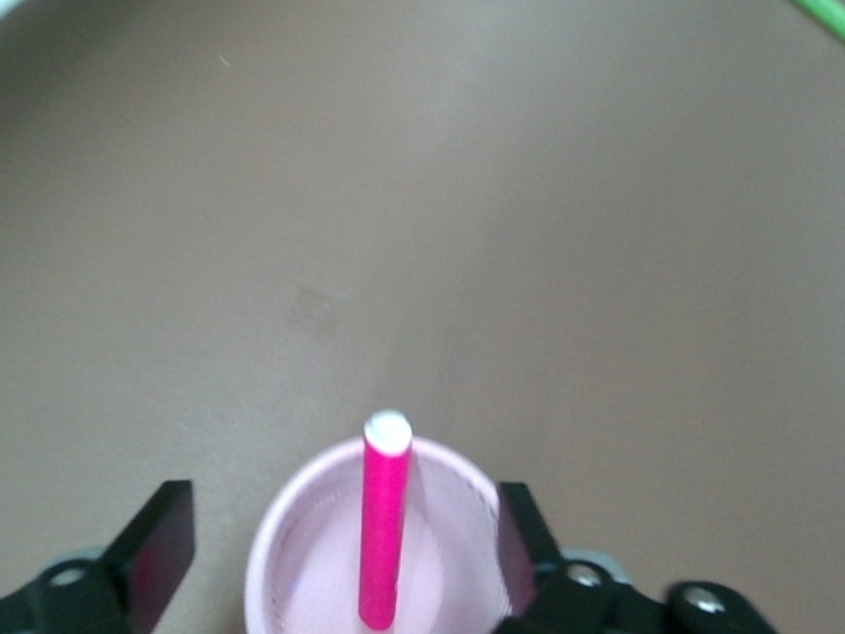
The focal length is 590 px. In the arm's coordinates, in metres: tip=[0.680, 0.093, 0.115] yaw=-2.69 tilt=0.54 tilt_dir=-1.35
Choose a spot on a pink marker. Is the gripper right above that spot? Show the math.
Pink marker: at (383, 521)
Going straight down, the gripper lands at: (334, 515)
Gap right in the image ~ 0.012 m
Gap up in the image ~ -0.005 m
Image right, in the arm's axes = (cos(yaw), sin(yaw)) = (cos(-2.69), sin(-2.69)) = (-0.900, -0.436)
Image up, in the arm's axes = (-sin(yaw), cos(yaw)) = (0.436, -0.900)
Move = gap right * image right + gap up * image up = 0.012 * (-0.900, -0.436) + (-0.005) * (0.436, -0.900) = (-0.013, -0.001) m
New position = tip + move = (0.680, 0.093) + (-0.013, -0.001) = (0.667, 0.092) m
Distance to move = sqrt((-0.013)**2 + (-0.001)**2) = 0.013 m
Lined up (within 0.02 m)? 0.013 < 0.02, so yes
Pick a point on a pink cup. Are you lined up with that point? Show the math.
Pink cup: at (267, 560)
Going straight down, the gripper lands at: (334, 515)
Gap right in the image ~ -0.024 m
Gap up in the image ~ -0.016 m
Image right, in the arm's axes = (cos(yaw), sin(yaw)) = (cos(-2.69), sin(-2.69)) = (-0.900, -0.436)
Image up, in the arm's axes = (-sin(yaw), cos(yaw)) = (0.436, -0.900)
Move = gap right * image right + gap up * image up = -0.024 * (-0.900, -0.436) + (-0.016) * (0.436, -0.900) = (0.015, 0.025) m
New position = tip + move = (0.680, 0.093) + (0.015, 0.025) = (0.695, 0.118) m
Distance to move = sqrt(0.015**2 + 0.025**2) = 0.029 m
Lined up (within 0.02 m)? 0.029 >= 0.02, so no
